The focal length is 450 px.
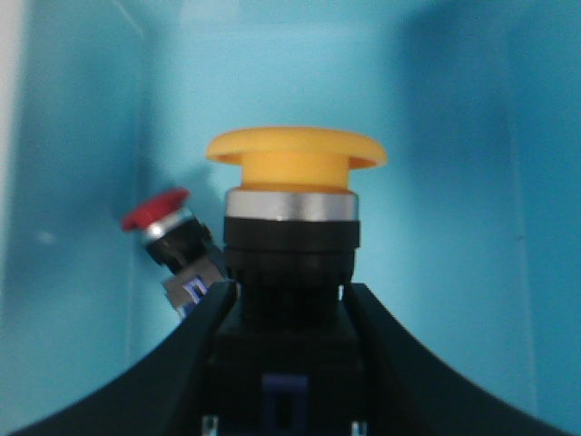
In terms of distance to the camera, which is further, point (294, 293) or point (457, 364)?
point (457, 364)

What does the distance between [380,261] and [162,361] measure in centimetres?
19.8

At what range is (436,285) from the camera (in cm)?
25.6

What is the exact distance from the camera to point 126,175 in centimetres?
25.5

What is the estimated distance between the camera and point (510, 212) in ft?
0.837

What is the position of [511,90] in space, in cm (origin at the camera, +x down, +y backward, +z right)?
(-6.8, -26.0, 12.9)

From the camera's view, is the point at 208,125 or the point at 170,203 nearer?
the point at 170,203

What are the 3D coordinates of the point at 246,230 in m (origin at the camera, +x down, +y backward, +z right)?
(0.005, -0.094, -0.009)

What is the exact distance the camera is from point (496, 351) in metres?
0.252

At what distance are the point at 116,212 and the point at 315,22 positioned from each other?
0.164 metres

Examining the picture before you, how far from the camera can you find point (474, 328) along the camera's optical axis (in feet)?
0.831

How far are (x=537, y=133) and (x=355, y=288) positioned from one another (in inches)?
6.95

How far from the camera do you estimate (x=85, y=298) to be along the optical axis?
0.215 meters

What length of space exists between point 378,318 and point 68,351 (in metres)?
0.164

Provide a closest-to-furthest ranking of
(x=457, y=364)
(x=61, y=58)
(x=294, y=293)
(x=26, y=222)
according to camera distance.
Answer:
1. (x=294, y=293)
2. (x=26, y=222)
3. (x=61, y=58)
4. (x=457, y=364)

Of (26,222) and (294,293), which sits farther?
(26,222)

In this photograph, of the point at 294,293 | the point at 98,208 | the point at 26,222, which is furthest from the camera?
the point at 98,208

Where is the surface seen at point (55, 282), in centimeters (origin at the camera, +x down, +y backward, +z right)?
(3.2, -19.3, -9.9)

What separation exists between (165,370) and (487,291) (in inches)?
8.87

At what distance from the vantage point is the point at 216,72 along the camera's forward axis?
0.903 ft

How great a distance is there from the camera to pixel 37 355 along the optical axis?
0.594 ft

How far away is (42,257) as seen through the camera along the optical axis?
18.5 cm

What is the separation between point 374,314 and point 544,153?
183mm
